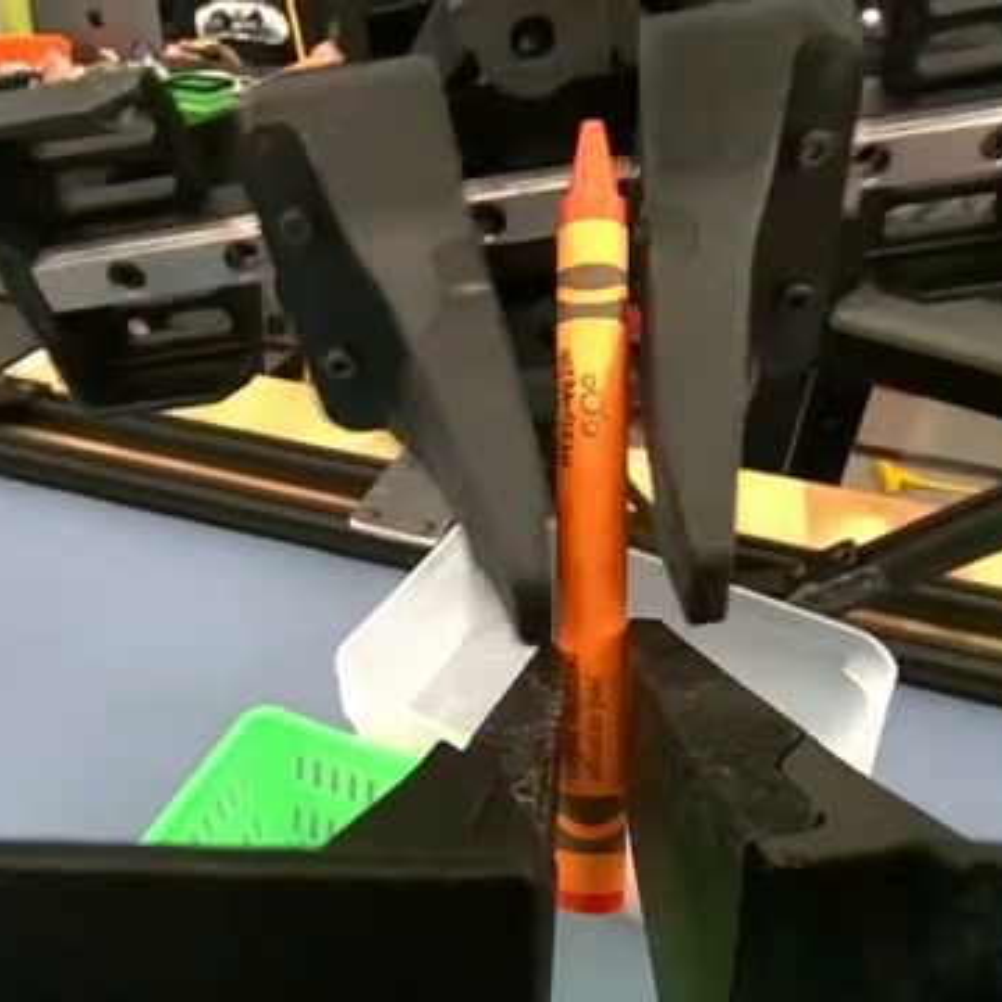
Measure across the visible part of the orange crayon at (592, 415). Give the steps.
Actual size: about 9.1 cm
Edges: (592, 121), (592, 911)
Size in pixels = 911 - 121 = 790 px
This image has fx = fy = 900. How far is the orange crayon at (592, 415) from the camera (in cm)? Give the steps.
Distance from the camera = focal length * actual size / size in pixels = 900 * 9.1 / 790 = 10.4 cm
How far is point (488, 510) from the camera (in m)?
0.095
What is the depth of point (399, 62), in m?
0.120
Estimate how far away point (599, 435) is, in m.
0.101
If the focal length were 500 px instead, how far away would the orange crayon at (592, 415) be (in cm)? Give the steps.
Distance from the camera = focal length * actual size / size in pixels = 500 * 9.1 / 790 = 5.8 cm
